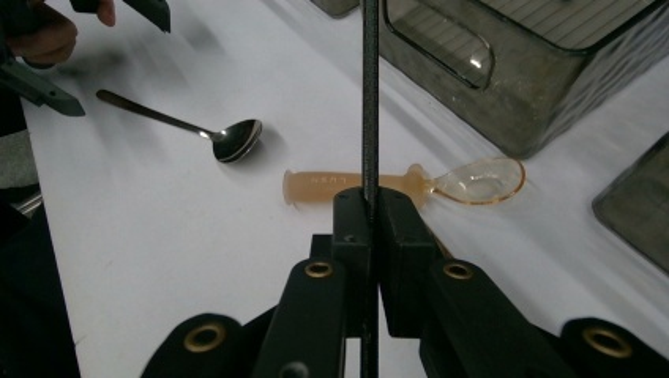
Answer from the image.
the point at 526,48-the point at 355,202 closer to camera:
the point at 355,202
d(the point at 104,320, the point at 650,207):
27.7 cm
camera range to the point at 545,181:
18.4 cm
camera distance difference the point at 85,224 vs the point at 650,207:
9.5 cm
